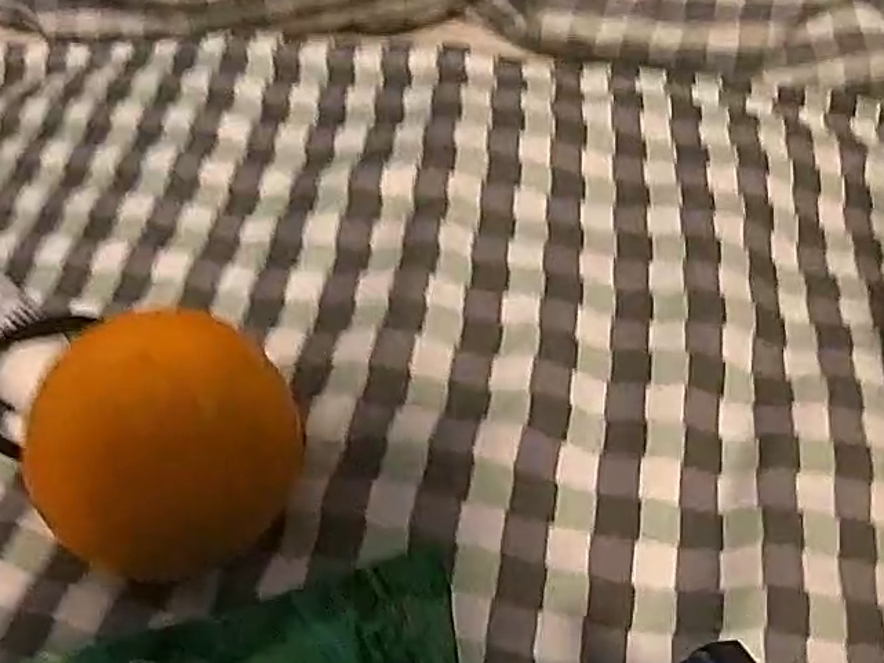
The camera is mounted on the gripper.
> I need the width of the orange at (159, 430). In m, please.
I'd put it at 0.053m.
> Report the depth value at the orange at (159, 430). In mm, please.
Roughly 154mm from the viewpoint.
